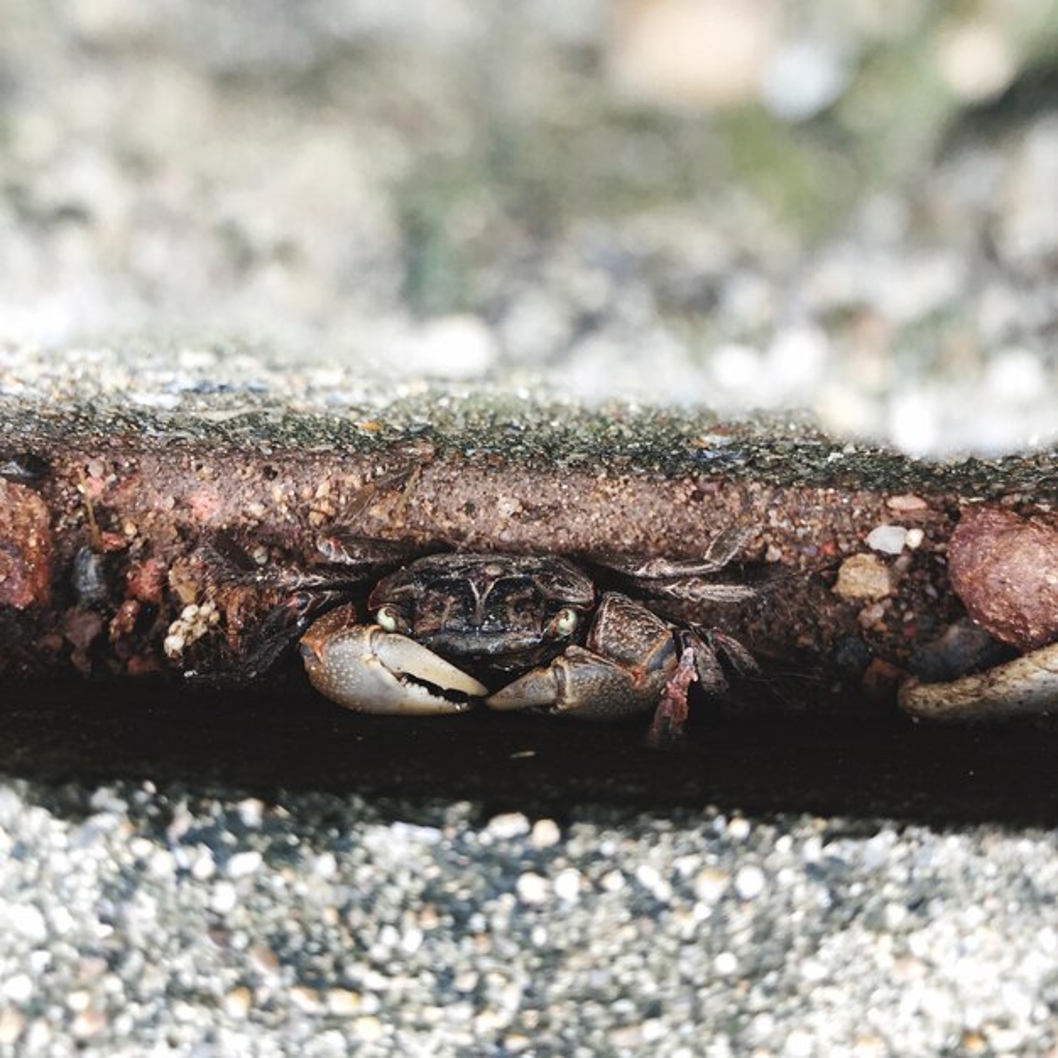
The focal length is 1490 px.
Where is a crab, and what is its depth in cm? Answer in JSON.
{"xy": [507, 632], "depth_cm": 17.2}
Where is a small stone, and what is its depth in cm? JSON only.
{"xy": [1008, 575], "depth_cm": 16.3}
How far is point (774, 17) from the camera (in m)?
0.12
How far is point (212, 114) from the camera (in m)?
0.12
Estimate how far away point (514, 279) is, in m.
0.13
